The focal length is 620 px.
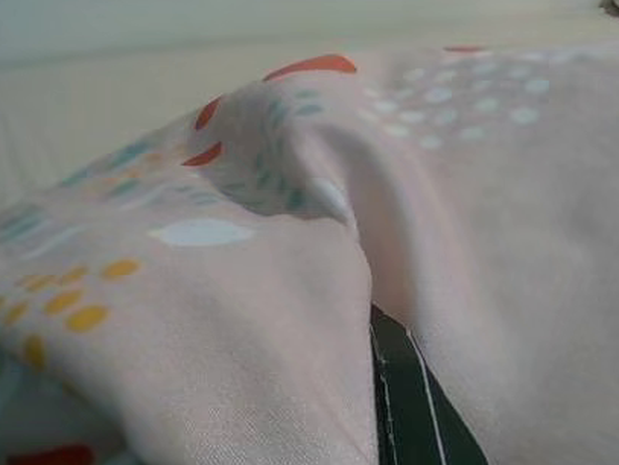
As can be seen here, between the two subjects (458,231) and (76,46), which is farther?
(76,46)

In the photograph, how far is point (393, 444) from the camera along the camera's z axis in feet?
0.24

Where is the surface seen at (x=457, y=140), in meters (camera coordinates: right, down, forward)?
(0.034, -0.021, 0.149)

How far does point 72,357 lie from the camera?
2.84 inches

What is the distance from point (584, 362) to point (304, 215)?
51 millimetres

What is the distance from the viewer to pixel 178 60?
87.9 centimetres

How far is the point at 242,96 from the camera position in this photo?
159 millimetres

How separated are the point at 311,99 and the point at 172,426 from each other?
3.56 inches

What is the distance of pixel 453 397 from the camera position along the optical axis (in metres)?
0.09

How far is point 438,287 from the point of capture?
10.9 centimetres

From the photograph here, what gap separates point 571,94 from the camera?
0.559 feet

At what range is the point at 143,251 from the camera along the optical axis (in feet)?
0.30

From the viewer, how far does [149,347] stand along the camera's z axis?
71mm

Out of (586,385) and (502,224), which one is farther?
(502,224)

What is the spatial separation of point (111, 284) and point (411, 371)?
0.04 meters

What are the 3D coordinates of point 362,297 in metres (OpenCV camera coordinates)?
(0.008, 0.009, 0.090)

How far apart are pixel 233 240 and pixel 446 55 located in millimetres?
112

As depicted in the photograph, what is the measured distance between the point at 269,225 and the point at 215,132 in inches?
2.48

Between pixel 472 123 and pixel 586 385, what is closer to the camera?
pixel 586 385

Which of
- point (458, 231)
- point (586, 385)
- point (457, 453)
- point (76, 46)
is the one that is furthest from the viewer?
point (76, 46)

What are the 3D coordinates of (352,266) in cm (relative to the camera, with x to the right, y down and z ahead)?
(0.6, 0.5, 9.5)

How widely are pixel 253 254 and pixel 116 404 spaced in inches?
1.35

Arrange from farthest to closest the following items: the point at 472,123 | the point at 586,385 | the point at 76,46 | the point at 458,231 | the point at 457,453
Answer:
the point at 76,46, the point at 472,123, the point at 458,231, the point at 586,385, the point at 457,453
